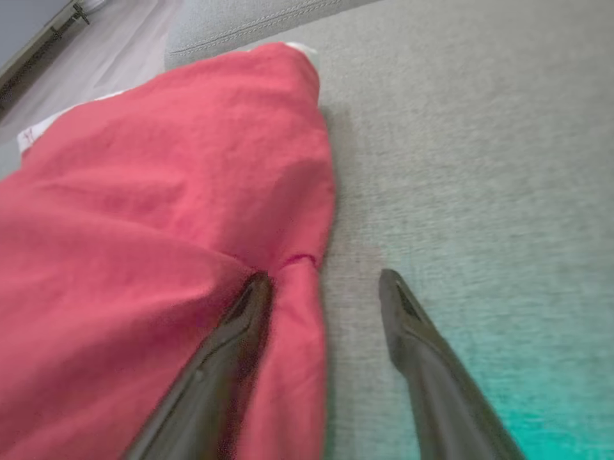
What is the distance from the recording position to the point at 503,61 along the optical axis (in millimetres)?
140

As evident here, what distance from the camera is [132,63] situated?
165.0 centimetres

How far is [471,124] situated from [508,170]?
0.028m

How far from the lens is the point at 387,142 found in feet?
0.433

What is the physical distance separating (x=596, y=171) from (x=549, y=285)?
1.76 inches

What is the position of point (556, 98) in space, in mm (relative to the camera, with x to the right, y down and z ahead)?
(95, -50, 118)

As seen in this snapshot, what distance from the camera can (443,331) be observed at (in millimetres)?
84

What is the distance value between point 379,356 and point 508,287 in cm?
4.1

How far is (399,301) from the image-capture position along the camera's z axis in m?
0.087

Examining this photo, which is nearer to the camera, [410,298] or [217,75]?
[410,298]

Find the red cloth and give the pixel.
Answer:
(133, 223)

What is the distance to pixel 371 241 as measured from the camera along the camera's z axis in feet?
0.354

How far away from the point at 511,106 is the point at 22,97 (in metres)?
2.891

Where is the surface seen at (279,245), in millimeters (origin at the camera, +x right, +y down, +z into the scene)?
(-9, 5, 100)

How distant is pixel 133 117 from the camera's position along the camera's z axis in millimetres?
119

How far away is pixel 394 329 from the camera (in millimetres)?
82

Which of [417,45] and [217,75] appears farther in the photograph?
[417,45]

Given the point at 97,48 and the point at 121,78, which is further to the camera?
the point at 97,48
